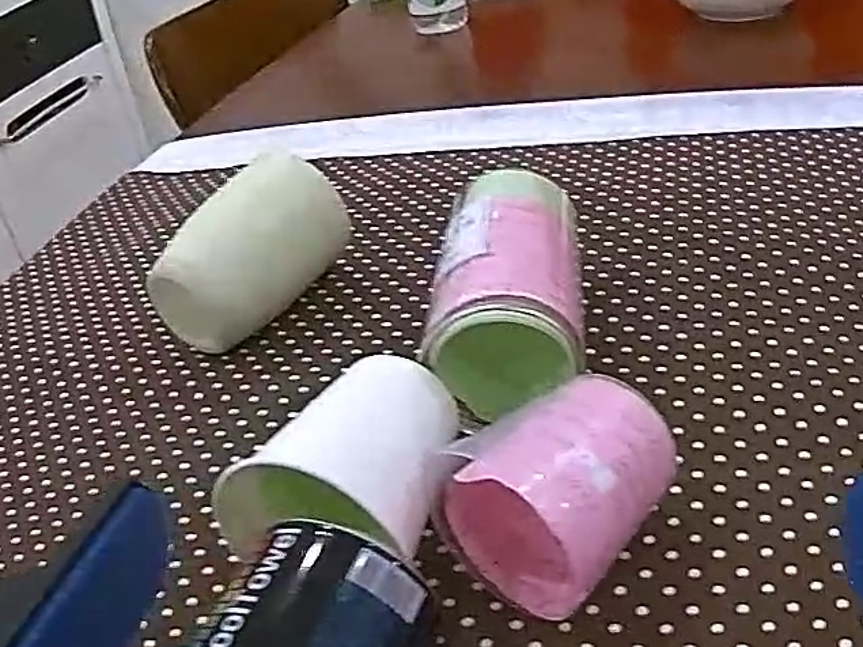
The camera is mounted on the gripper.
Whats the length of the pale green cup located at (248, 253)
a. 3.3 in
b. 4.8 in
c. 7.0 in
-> b
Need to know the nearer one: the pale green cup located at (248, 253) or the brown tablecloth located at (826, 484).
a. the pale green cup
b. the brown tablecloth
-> b
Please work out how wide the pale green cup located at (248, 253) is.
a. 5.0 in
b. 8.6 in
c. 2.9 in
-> c
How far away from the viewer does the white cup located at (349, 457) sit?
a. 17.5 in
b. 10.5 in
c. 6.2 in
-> b
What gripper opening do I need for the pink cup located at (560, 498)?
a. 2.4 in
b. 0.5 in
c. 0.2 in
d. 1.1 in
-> a
